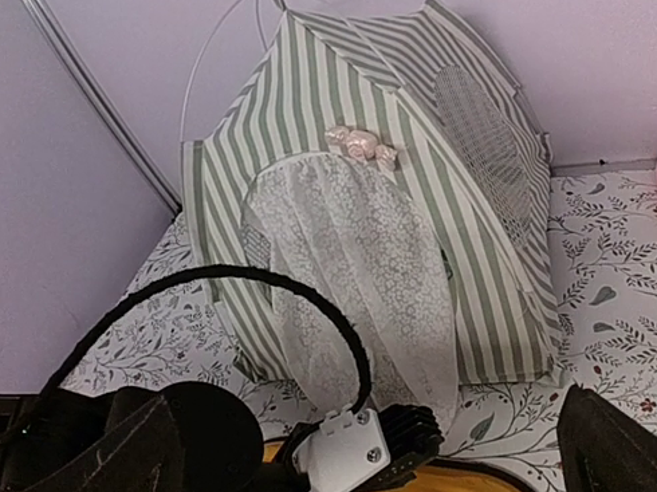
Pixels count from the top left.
Q: Estimate the distance from the fingertips to the striped fabric at column 319, row 78.
Options: 6 inches | 12 inches | 46 inches | 23 inches
A: 12 inches
